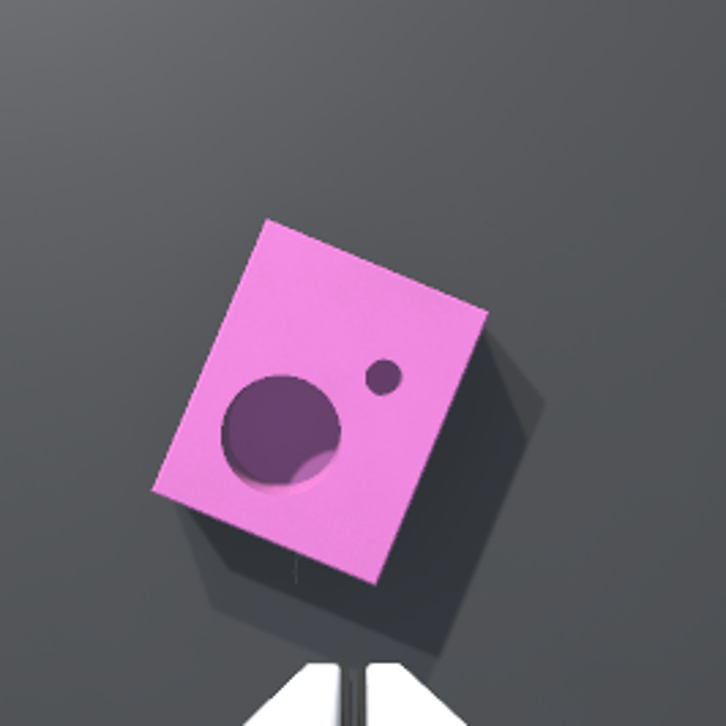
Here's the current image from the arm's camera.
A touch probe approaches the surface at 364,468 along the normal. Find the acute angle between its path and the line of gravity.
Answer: 0 degrees.
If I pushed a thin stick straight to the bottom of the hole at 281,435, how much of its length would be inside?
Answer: 1.6cm.
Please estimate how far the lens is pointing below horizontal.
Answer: 88 degrees.
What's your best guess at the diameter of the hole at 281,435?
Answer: 2.5cm.
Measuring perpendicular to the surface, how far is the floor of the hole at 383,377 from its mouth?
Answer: 0.7cm.
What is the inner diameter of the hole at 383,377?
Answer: 0.8cm.
